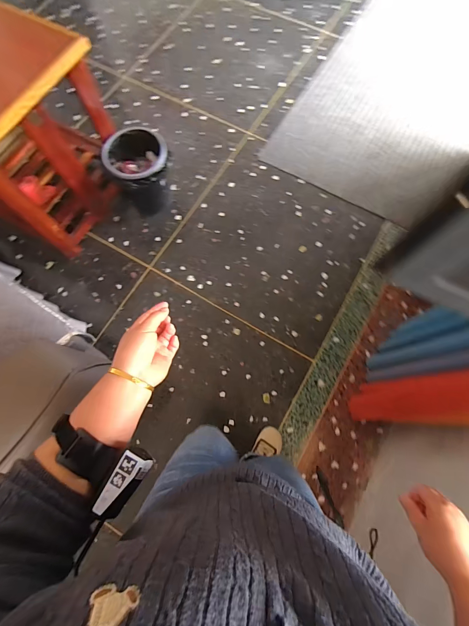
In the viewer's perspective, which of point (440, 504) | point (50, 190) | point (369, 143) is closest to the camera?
point (440, 504)

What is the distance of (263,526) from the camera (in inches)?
10.31

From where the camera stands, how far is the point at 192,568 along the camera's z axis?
0.568 ft

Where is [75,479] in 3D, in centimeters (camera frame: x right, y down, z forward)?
(-16.2, 16.9, 30.2)

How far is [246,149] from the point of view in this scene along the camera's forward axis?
5.117 ft

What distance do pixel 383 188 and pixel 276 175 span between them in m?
0.51

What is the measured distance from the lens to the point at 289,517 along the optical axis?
0.891ft

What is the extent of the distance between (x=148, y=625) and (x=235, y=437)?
3.624 feet

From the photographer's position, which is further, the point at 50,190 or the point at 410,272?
the point at 50,190

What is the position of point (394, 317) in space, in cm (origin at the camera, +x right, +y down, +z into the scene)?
(70.2, 2.2, 130.2)

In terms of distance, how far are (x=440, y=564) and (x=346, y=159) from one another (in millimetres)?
1601

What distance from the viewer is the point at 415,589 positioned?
75.7 centimetres

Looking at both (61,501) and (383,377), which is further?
(383,377)

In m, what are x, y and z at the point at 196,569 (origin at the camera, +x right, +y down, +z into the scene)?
(-0.022, 0.149, 0.173)

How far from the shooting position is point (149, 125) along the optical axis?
1579mm

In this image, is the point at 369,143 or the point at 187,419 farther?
the point at 369,143

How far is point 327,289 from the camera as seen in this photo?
1.35 meters

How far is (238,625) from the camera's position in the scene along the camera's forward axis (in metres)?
0.16

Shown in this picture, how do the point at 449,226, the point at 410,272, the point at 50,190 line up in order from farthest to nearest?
the point at 50,190, the point at 410,272, the point at 449,226

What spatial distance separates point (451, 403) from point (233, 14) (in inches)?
91.37

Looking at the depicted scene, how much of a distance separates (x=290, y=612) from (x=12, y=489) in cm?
25.6

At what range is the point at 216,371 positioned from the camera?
1260mm

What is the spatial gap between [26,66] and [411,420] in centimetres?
191.5
